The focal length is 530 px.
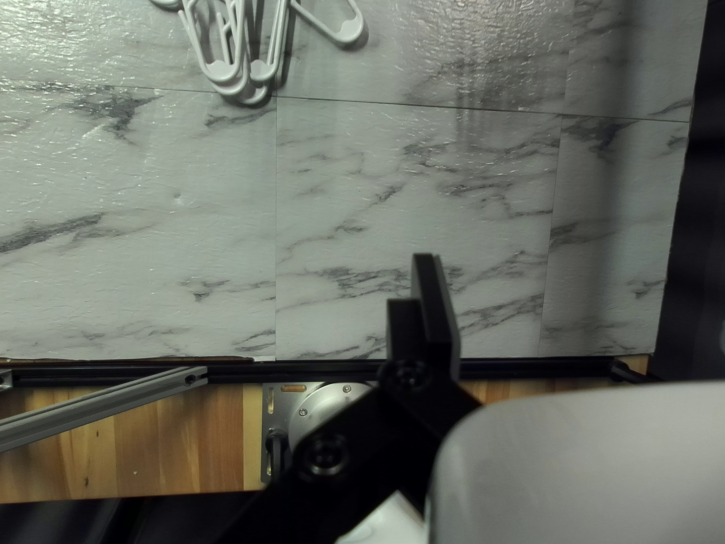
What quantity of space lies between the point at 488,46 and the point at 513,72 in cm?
4.0

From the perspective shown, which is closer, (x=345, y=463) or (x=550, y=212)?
(x=345, y=463)

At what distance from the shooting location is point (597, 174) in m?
0.612

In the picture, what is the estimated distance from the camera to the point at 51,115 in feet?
1.684

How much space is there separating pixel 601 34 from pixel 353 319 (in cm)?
41.2

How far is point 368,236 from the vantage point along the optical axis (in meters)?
0.584

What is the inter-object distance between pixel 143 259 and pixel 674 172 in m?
0.606

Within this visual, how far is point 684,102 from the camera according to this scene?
0.613m

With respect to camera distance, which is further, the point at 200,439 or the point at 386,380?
the point at 200,439

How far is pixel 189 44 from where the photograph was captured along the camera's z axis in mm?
521

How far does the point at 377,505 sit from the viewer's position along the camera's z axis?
0.102 meters

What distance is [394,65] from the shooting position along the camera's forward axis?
0.555m

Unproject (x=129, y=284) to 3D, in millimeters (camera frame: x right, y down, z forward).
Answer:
(-241, 13, 555)

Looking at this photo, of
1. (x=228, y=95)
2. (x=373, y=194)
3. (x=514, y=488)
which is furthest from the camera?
(x=373, y=194)

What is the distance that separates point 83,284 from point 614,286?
595 mm

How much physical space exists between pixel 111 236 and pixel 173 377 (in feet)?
0.509

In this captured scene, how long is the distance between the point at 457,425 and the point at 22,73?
1.888 feet

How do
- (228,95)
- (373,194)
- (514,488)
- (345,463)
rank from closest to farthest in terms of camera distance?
(514,488), (345,463), (228,95), (373,194)

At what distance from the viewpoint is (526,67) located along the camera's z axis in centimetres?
57.7

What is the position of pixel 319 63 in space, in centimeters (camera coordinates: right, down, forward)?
(-4.3, -21.0, 54.3)

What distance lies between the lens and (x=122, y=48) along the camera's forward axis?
512 mm

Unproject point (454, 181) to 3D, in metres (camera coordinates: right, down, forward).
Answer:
(0.102, -0.100, 0.588)

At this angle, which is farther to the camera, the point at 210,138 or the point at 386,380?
the point at 210,138
